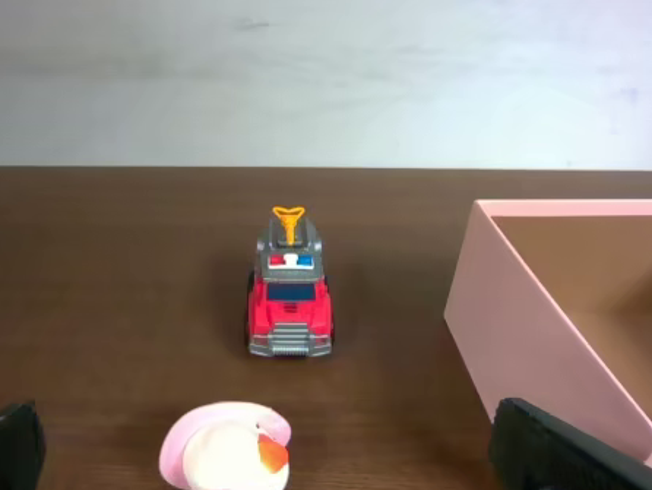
If you push the duck toward the centre of the photo, on which side of it are you, right or left?
left
Nudging the duck so it sits nearer the image's vertical centre line means moving it which way, right or left?
right
With y growing downward, would a filter keeping objects whose y is greater than the y of the truck keep the duck?
yes
With y measured upward from the image's bottom edge, is the y of the truck less than the y of the duck?
no
